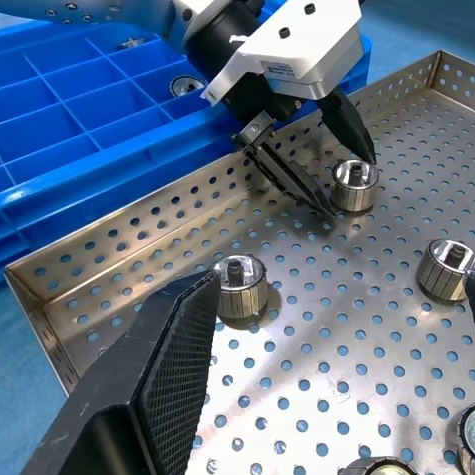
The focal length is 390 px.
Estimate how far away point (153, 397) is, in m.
0.061
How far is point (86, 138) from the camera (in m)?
0.282
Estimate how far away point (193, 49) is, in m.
0.231
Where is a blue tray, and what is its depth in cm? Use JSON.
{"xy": [115, 134], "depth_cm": 29.6}
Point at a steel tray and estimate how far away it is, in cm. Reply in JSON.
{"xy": [353, 367], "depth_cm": 21.8}
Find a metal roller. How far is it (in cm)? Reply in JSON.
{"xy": [446, 262], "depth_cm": 23.3}
